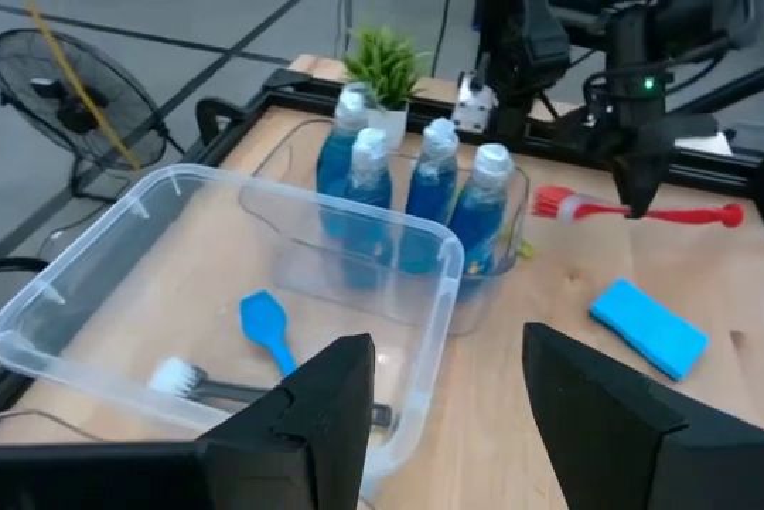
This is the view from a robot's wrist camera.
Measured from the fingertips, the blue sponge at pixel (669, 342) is 42.7cm away.
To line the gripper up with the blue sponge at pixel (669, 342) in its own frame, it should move 25.3cm to the right and 17.3cm down.
